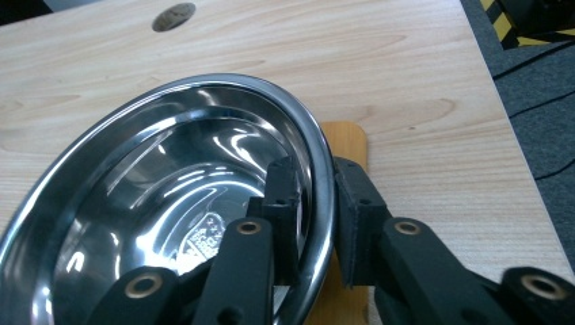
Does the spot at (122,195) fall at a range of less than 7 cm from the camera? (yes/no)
no

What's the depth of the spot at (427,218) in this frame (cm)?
12.7 cm

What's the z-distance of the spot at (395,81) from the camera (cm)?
17.5 cm

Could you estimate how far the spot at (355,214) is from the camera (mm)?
73 mm

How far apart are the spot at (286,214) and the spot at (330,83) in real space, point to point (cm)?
13.4 cm

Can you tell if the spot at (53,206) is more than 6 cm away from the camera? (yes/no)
yes

